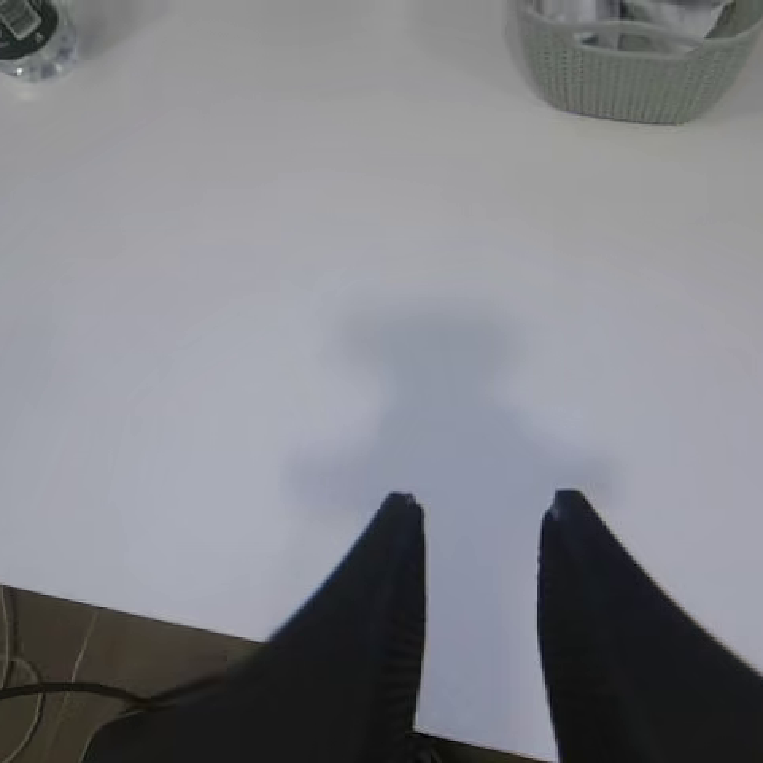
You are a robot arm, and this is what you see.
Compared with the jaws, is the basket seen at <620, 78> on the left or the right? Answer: right
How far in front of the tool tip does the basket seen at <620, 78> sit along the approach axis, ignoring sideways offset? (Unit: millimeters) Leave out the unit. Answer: 392
